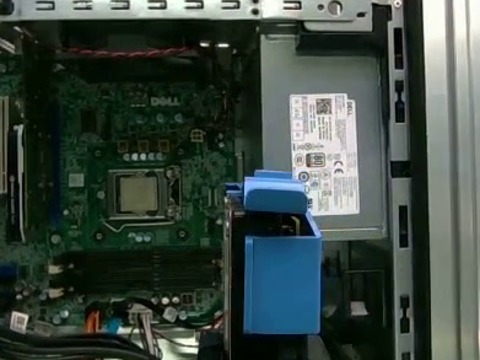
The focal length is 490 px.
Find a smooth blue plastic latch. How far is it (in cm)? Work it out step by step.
Location: (281, 302)
Edges: (245, 252), (321, 253)
Span in pixels = sqrt((321 - 245)^2 + (253 - 252)^2) = 76 px
Actual span: about 2.0 cm
Distance = focal length * actual span / span in pixels = 490 * 2.0 / 76 = 12.9 cm
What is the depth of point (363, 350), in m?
0.390
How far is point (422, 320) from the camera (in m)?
0.300
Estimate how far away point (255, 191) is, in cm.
12.8
